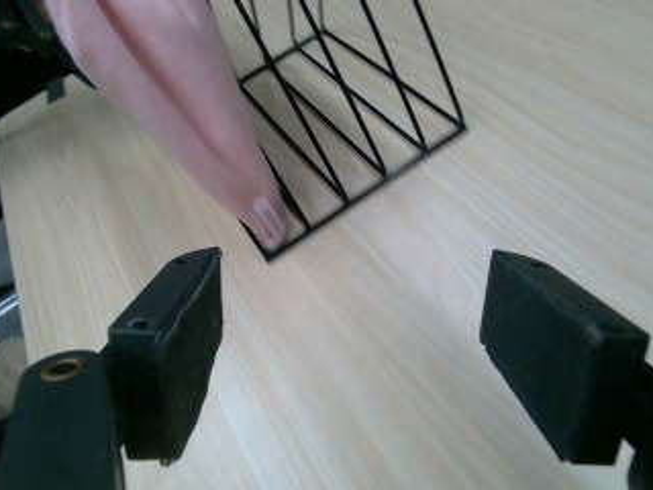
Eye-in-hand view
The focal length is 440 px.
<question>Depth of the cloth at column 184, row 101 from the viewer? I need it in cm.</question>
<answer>approximately 20.9 cm</answer>
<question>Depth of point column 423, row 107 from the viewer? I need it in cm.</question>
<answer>approximately 31.7 cm</answer>
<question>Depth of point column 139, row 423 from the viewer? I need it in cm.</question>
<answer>approximately 7.1 cm</answer>
